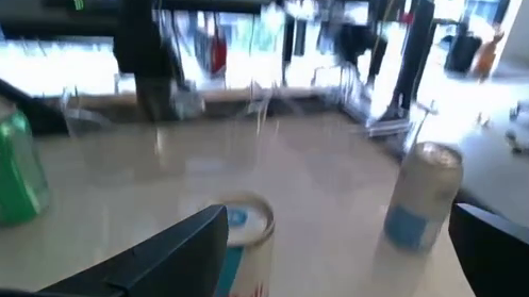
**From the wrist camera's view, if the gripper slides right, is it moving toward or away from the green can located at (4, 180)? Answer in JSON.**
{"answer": "away from"}

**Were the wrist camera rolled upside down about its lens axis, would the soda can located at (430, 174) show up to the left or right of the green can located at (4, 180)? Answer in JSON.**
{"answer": "left"}

